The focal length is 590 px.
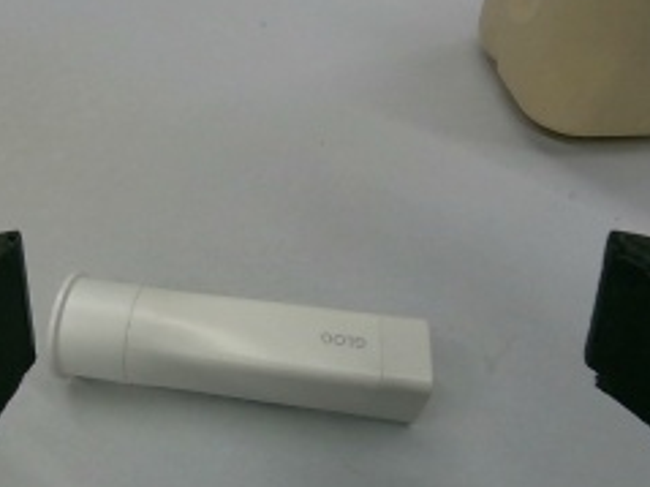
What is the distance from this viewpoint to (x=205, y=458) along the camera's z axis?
0.453ft

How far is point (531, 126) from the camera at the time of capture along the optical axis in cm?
22.7

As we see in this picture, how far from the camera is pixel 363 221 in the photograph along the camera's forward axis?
19.0 centimetres

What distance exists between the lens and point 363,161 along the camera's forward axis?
207mm

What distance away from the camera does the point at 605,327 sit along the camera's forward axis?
0.095m

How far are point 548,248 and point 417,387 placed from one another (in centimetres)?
7.8

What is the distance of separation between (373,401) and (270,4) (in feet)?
0.670

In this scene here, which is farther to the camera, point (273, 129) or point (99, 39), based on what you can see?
point (99, 39)

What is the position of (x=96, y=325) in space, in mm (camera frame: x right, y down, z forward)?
(-52, 19, 131)

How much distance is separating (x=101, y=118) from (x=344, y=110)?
3.61 inches

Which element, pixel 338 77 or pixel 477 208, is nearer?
pixel 477 208

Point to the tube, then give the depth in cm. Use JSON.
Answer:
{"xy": [246, 346], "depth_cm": 13.4}

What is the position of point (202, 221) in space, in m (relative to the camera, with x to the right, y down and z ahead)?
(-0.039, -0.007, 0.184)

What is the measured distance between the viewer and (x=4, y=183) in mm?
187

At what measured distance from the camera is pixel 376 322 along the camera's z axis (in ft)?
0.466

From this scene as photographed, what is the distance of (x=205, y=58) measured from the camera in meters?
0.241

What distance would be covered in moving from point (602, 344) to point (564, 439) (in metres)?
0.065

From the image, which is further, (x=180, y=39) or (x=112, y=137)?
(x=180, y=39)
